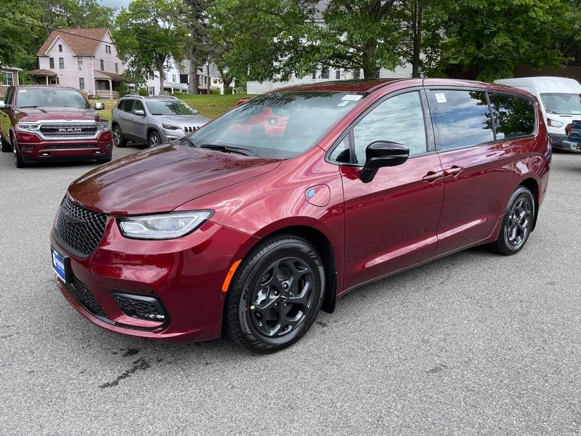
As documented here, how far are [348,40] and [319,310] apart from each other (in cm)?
1622

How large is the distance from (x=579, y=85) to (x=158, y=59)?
47947 millimetres

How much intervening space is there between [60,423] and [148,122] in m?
11.1

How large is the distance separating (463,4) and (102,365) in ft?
59.6

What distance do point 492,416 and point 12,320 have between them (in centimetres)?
311

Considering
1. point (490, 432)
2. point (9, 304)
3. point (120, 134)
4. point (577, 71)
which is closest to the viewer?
point (490, 432)

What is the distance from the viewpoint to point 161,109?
13125 mm

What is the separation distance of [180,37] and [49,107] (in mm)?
41734

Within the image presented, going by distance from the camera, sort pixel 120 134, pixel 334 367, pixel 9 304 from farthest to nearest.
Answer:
pixel 120 134 > pixel 9 304 > pixel 334 367

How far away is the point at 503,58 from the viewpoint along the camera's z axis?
2134cm

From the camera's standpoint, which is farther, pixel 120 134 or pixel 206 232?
pixel 120 134

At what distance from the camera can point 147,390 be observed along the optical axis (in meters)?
2.62

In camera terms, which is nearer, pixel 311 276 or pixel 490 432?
pixel 490 432

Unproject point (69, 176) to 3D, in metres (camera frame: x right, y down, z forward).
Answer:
(-4.33, -0.82, 9.47)

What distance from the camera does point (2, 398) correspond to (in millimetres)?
2520

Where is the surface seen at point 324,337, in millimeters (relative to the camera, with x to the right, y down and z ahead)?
(226, 798, 3227)

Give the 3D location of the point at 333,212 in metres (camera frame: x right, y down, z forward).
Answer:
(0.27, -0.04, 3.06)

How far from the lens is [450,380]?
9.04 feet

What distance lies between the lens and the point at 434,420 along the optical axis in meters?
2.41

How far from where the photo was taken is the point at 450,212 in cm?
393

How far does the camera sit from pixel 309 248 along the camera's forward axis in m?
2.99

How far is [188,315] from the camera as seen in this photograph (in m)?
2.64

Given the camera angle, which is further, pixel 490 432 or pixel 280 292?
pixel 280 292
